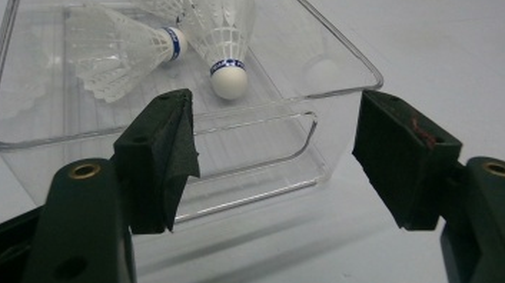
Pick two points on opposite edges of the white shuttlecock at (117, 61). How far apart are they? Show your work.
True size ≈ 5.8 cm
Edge pixels: (106, 100), (131, 19)
Apparent size = sqrt((131 - 106)^2 + (100 - 19)^2) = 85 px
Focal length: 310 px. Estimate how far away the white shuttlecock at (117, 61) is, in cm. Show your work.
Depth = focal length * true size / apparent size = 310 * 5.8 / 85 = 21.2 cm
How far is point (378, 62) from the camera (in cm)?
31.3
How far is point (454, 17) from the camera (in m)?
0.433
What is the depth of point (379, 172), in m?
0.095
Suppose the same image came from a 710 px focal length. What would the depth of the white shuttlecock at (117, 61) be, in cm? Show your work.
Depth = focal length * true size / apparent size = 710 * 5.8 / 85 = 48.4 cm
